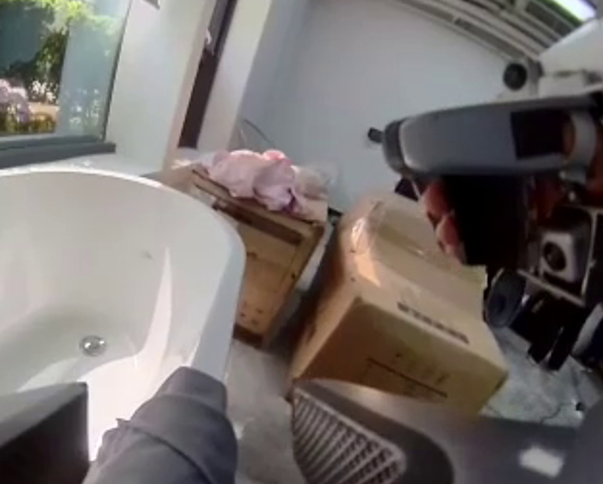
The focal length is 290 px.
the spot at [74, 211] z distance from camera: 575 mm
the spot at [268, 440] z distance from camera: 734 mm
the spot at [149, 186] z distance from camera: 685 mm
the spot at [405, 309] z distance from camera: 806 mm
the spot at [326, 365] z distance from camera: 829 mm
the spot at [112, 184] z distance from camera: 640 mm
